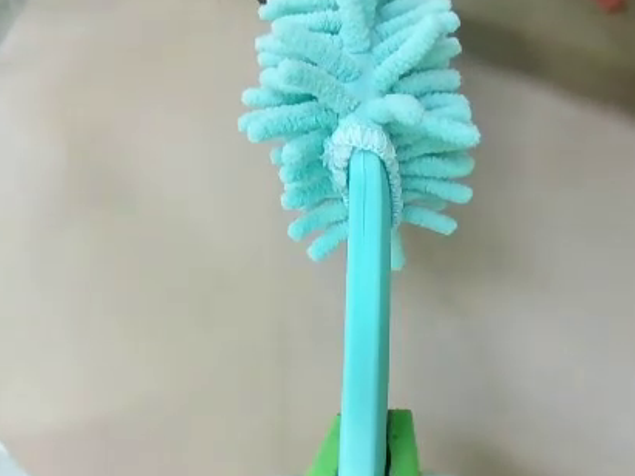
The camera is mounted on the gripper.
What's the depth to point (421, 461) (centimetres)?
It's 28.0 cm away.

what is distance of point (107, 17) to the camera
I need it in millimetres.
Point (107, 17) sits about 495 mm away.

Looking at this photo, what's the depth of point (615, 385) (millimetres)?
I'd say 254 mm.

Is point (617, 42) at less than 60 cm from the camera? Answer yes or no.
yes

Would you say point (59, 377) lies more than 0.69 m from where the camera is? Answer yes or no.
no

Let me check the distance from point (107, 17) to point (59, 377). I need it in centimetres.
Just about 33.9 cm.

